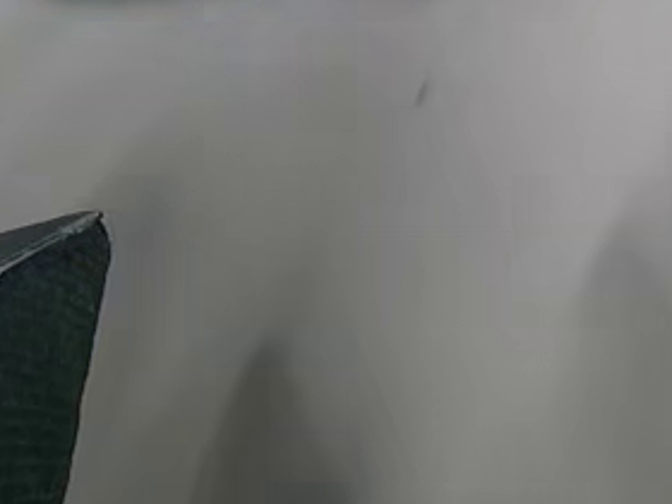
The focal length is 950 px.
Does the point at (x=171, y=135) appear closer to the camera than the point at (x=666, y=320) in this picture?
no
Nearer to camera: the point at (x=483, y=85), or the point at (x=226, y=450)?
the point at (x=226, y=450)
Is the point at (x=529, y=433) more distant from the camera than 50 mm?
yes
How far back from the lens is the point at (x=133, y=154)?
146 mm
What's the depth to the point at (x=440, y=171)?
139 mm
